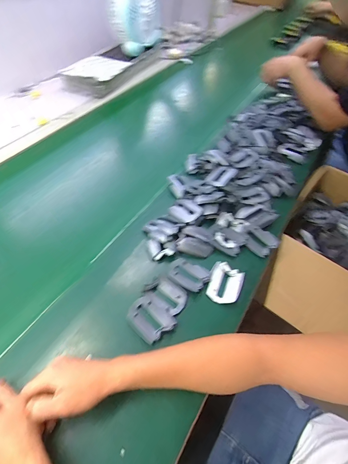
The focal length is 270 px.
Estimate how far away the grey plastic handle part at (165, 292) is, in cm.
50.6
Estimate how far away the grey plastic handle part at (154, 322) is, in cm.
48.0
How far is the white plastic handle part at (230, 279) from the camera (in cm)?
53.3
